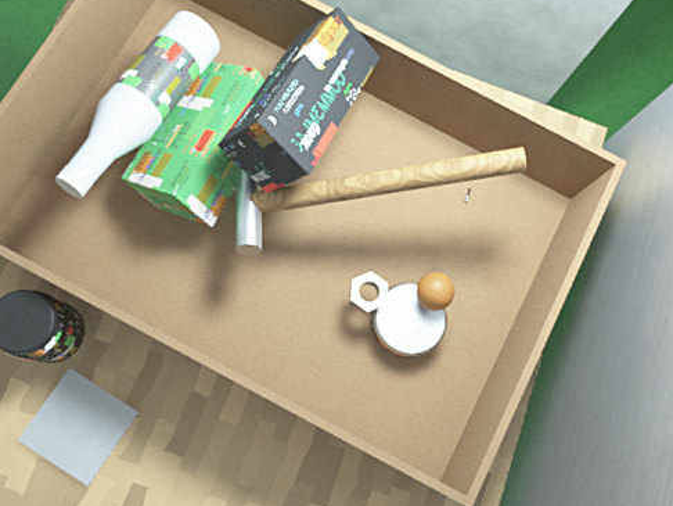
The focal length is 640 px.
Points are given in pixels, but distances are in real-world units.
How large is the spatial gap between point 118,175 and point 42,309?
204 mm

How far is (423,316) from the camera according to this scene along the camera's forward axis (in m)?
0.72

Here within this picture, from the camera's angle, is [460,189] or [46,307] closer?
[46,307]

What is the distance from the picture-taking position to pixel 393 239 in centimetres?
77.6

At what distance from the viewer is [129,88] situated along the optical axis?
25.87 inches

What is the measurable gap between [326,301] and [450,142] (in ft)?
0.85

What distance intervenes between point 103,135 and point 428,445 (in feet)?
1.58

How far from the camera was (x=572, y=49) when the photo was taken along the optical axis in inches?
44.57

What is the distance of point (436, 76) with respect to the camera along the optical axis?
0.71 metres

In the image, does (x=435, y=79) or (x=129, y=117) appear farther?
(x=435, y=79)

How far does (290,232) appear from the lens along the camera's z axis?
2.524 feet

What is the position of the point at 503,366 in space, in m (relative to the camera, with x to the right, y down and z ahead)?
(0.186, 0.126, 0.705)

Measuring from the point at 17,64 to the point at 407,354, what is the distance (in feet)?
4.01

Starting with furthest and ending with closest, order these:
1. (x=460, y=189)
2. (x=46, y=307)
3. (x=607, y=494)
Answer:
(x=460, y=189) > (x=46, y=307) > (x=607, y=494)

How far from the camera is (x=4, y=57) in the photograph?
4.822 feet

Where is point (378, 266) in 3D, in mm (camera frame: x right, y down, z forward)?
(51, 17, 766)

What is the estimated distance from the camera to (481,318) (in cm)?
76.0
